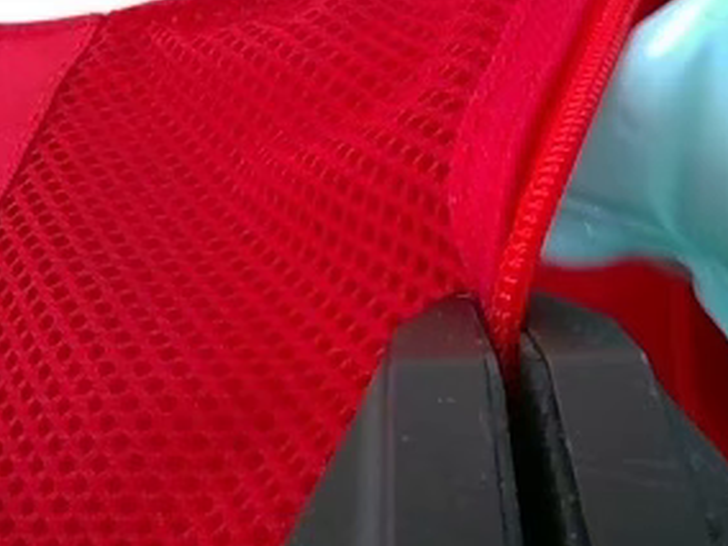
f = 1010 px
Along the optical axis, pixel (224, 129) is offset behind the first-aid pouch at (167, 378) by 0.02 m.
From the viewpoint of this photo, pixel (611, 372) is 0.07 m away.
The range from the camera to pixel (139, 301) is 0.14 m.
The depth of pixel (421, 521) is 0.06 m.
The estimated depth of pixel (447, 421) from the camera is 0.07 m.
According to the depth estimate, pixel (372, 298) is 0.12 m from the camera.
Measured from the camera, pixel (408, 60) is 0.14 m away.
